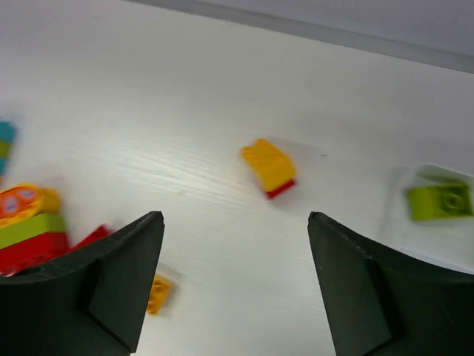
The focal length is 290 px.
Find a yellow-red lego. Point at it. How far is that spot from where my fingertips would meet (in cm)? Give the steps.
Where the fingertips would meet: at (234, 217), depth ≈ 14.9 cm
Yellow-red lego: at (272, 166), depth ≈ 24.8 cm
Ahead = object depth − fingertip depth = 24.8 − 14.9 = 9.9 cm
Right of the fingertips ≈ 3.2 cm
Down from the fingertips ≈ -3.0 cm
Total distance = √(ahead² + right² + down²) = √(9.9² + 3.2² + (-3.0)²) = 10.8 cm
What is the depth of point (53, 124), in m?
0.336
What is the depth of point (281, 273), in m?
0.282
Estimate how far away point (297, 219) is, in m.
0.292
